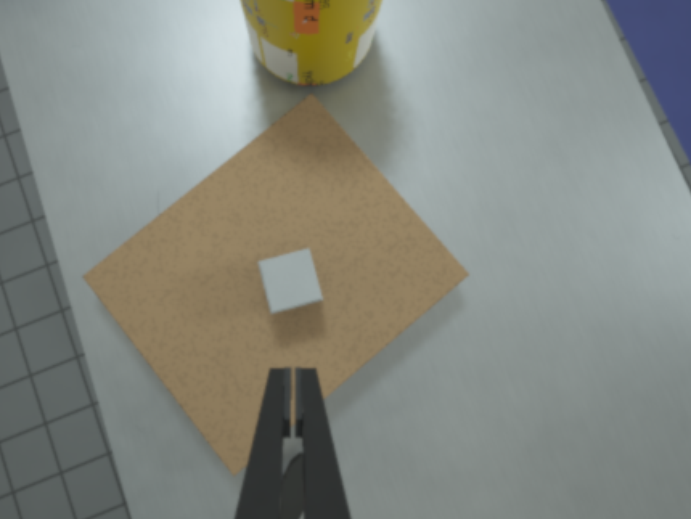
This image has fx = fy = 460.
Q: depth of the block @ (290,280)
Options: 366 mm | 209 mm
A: 209 mm
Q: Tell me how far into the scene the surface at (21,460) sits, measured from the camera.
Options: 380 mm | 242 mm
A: 242 mm
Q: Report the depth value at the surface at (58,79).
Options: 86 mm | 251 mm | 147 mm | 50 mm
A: 251 mm
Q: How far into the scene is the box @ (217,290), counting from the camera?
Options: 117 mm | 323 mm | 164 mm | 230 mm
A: 230 mm
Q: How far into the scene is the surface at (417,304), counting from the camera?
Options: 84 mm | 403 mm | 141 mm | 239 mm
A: 239 mm
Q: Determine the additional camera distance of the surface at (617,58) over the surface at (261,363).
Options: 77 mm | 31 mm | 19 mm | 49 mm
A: 49 mm
